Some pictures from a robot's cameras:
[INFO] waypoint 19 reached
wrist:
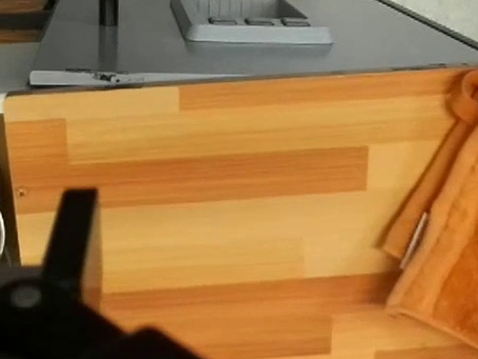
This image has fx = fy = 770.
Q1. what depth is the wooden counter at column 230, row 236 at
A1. About 49.7 centimetres

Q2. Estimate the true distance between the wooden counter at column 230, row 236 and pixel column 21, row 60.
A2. About 19.8 centimetres

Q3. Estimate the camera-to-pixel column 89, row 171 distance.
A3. About 46.8 centimetres

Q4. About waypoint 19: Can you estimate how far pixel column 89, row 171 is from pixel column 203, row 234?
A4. About 8.4 centimetres

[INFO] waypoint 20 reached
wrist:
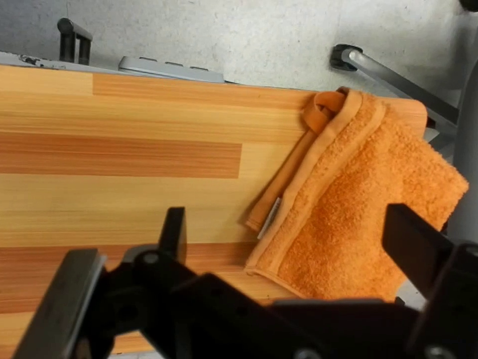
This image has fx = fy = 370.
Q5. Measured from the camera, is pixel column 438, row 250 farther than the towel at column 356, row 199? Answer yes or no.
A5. No

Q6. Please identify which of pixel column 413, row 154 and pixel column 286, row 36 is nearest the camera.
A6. Pixel column 413, row 154

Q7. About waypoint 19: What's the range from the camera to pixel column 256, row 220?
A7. About 49.6 centimetres

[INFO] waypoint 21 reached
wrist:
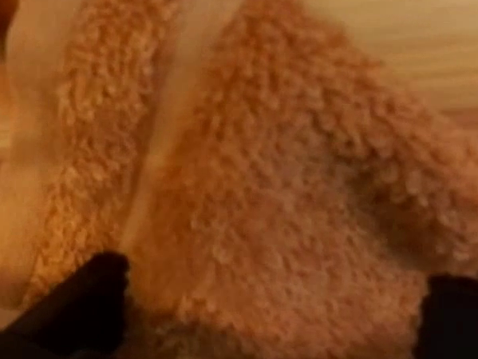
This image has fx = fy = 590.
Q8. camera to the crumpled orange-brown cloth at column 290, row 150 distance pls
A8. About 12.7 centimetres

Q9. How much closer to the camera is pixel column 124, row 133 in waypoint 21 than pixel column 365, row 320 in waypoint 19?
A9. 40.7 centimetres

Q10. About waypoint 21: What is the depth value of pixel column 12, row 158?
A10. About 12.9 centimetres

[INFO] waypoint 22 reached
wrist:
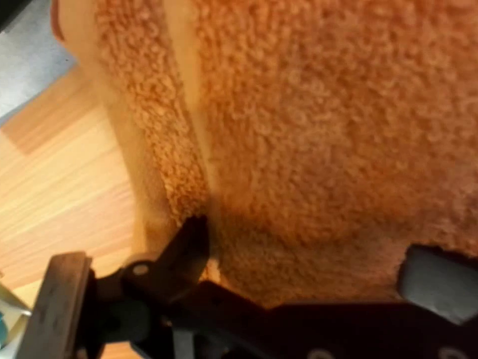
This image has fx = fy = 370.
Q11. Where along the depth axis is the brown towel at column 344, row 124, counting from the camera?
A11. About 10.8 centimetres

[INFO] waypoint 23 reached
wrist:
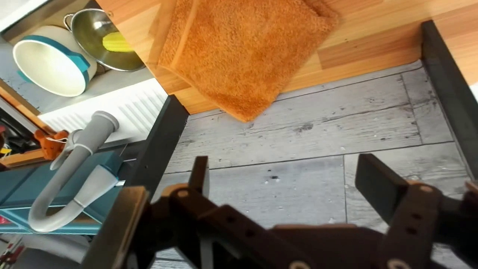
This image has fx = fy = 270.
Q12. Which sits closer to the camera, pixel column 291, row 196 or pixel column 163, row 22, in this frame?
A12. Pixel column 291, row 196

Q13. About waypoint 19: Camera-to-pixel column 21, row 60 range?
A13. About 54.0 centimetres

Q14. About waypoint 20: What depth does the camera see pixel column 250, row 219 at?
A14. About 31.9 centimetres

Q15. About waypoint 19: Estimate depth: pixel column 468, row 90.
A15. About 47.9 centimetres

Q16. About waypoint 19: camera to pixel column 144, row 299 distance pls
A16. About 50.5 centimetres

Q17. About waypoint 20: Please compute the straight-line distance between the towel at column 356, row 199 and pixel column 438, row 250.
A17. About 20.5 centimetres

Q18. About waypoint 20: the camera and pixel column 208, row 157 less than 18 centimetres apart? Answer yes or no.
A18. No

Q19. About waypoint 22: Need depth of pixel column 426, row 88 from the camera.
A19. About 9.9 centimetres

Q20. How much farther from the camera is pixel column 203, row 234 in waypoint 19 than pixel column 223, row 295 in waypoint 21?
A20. 36.5 centimetres

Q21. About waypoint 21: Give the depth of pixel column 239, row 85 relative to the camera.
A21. About 12.4 centimetres

